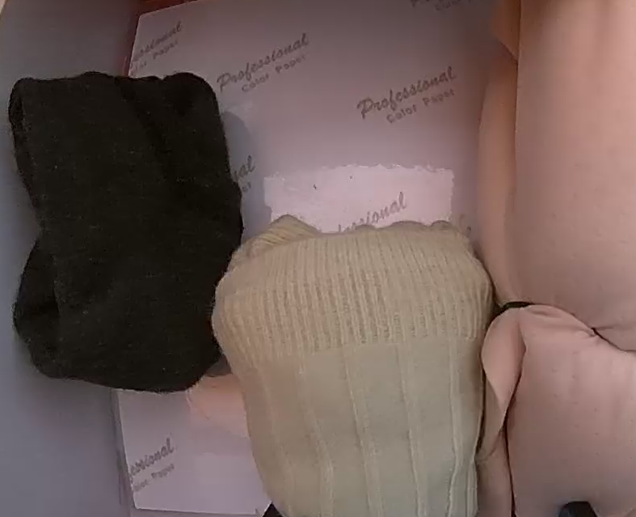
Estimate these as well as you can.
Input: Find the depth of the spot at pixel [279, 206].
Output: Close to 16.8 centimeters.
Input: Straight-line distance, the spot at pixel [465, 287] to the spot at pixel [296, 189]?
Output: Estimated: 7.3 centimeters.
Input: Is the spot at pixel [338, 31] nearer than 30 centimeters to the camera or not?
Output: Yes
